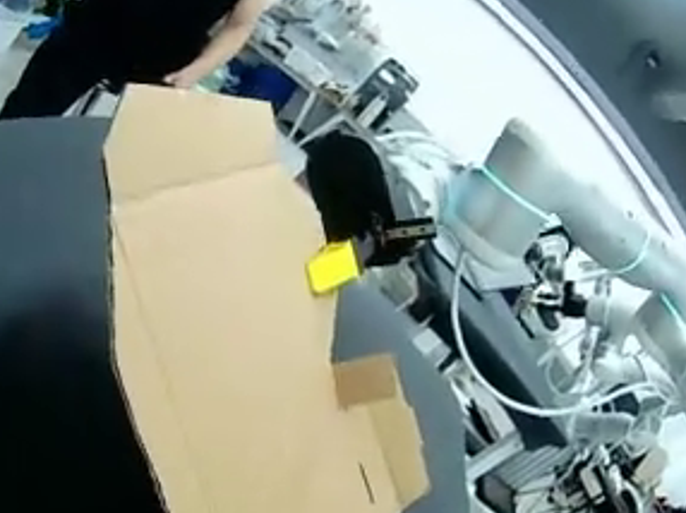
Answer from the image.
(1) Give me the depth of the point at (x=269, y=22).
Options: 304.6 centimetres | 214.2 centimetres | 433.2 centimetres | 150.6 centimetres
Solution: 433.2 centimetres
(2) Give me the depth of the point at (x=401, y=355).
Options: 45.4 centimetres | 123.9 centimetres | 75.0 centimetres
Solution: 75.0 centimetres
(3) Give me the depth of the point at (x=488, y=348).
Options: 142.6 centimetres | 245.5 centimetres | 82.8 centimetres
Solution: 142.6 centimetres
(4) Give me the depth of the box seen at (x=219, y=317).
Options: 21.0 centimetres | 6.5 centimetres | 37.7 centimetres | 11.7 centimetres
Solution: 21.0 centimetres
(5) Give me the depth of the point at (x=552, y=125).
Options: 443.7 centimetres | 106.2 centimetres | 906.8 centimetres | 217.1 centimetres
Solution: 443.7 centimetres
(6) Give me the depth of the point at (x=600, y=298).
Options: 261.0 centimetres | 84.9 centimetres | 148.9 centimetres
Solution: 148.9 centimetres
